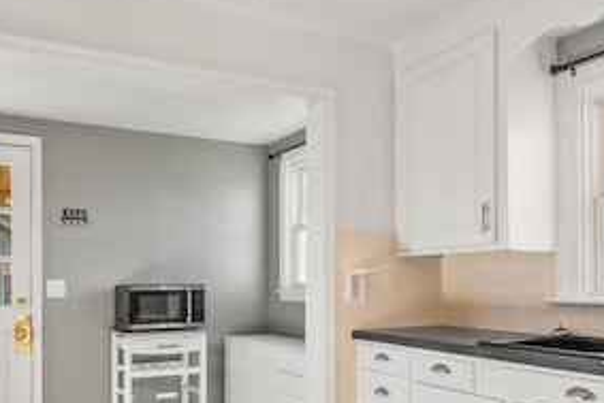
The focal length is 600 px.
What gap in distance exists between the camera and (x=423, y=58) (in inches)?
122

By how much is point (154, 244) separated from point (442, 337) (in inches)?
85.3

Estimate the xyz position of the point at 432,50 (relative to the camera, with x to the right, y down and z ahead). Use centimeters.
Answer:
(58, -69, 306)

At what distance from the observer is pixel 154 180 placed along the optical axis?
4.10 m

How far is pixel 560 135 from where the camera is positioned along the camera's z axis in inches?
115

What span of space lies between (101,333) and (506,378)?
259 cm

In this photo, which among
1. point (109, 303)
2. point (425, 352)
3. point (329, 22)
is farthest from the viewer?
point (109, 303)

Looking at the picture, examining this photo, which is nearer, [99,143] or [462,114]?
[462,114]

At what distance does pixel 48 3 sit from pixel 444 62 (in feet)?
5.75

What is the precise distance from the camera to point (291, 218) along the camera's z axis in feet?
14.4

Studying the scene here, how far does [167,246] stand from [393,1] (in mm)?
2153

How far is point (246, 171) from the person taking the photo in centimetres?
454

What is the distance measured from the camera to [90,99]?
3.42 m

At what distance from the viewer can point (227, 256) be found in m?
4.35

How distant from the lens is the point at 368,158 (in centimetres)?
312

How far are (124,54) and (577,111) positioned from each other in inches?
77.4

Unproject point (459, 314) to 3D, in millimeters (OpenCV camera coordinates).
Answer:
(808, 612, 3237)

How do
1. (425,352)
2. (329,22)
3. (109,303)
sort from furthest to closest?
(109,303)
(329,22)
(425,352)

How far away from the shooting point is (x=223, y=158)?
4432mm

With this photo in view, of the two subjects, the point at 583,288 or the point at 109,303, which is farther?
the point at 109,303

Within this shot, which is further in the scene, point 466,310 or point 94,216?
point 94,216

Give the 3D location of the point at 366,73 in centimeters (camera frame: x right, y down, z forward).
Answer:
(29, -61, 318)

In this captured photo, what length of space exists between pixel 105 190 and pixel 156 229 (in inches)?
17.1
